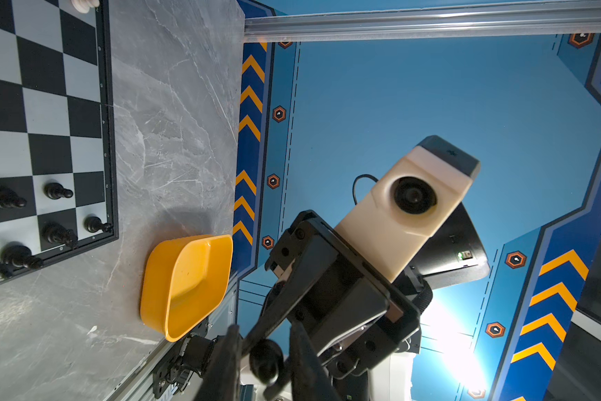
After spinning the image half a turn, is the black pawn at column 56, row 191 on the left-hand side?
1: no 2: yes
1: no
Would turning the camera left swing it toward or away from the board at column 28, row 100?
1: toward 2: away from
1: toward
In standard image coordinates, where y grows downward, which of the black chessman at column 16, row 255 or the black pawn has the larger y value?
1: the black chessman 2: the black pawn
1: the black chessman
